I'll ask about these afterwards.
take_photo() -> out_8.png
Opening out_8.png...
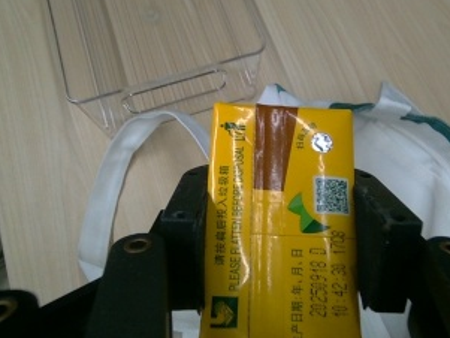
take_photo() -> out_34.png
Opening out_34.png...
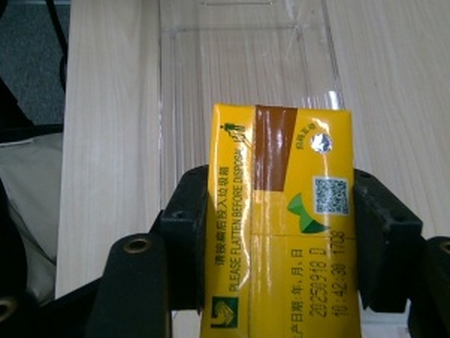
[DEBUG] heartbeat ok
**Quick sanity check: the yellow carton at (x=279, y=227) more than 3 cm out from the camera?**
yes

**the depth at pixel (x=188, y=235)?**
approximately 6.3 cm

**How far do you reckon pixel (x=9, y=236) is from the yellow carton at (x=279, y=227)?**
approximately 41.9 cm

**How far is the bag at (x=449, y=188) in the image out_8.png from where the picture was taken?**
approximately 24.6 cm

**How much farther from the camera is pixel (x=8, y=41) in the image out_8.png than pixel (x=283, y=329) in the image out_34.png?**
27.7 cm

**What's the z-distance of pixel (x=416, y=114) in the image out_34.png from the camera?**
approximately 35.5 cm

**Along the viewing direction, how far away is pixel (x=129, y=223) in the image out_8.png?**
approximately 29.3 cm

